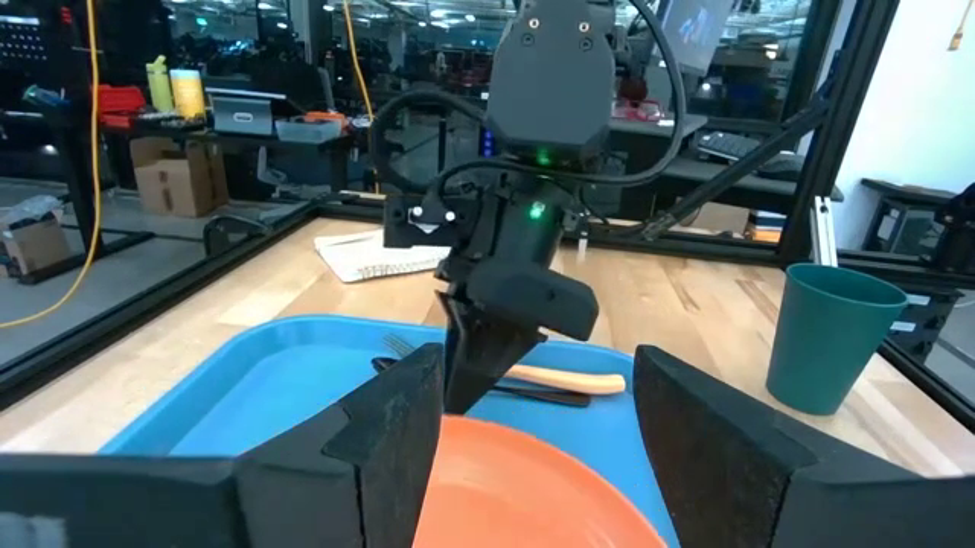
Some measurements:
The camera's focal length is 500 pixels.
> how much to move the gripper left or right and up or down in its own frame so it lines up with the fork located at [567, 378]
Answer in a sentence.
In the gripper frame, pointing the fingers straight at the fork located at [567, 378] calls for a shift of 0.051 m to the right and 0.160 m down.
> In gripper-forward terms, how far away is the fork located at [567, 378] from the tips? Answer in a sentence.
Only counting the approach direction, the fork located at [567, 378] is forward of the fingertip plane by 0.257 m.
